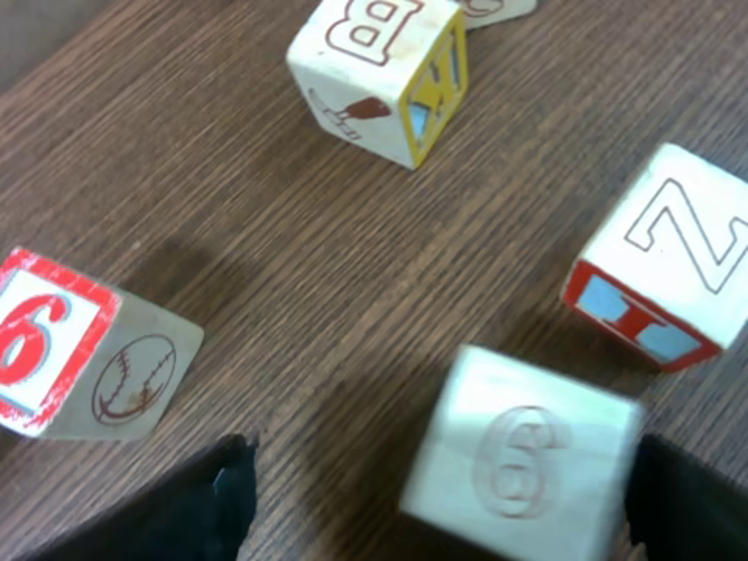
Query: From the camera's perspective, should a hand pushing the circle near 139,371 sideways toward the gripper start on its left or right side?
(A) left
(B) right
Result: (A)
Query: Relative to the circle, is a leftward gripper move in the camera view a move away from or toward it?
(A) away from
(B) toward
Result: (B)
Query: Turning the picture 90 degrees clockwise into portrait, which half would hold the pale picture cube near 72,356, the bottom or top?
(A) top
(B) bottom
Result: (A)
